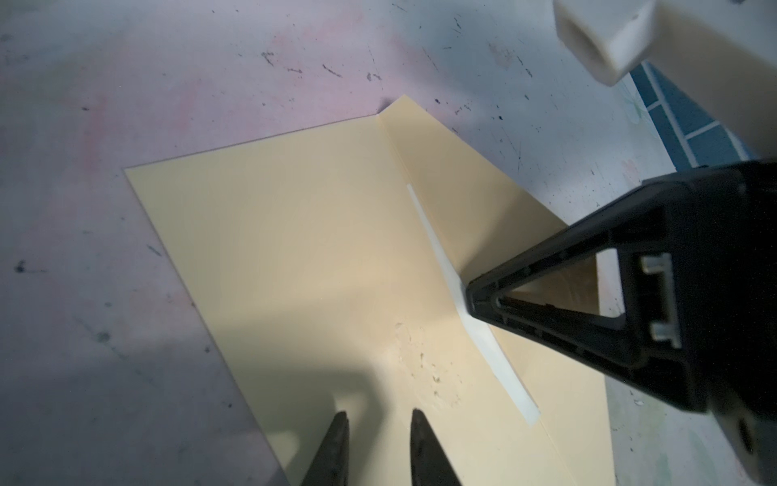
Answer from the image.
gripper to the yellow envelope located at column 287, row 218: go left or go right?
A) right
B) left
B)

How far into the scene is the yellow envelope located at column 287, row 218, counting from the camera?
A) 0.052 m
B) 0.110 m
B)

What is the vertical displacement of the yellow envelope located at column 287, row 218 from the gripper axis in the gripper's own frame?
A) 0.054 m down
B) 0.054 m up
B)

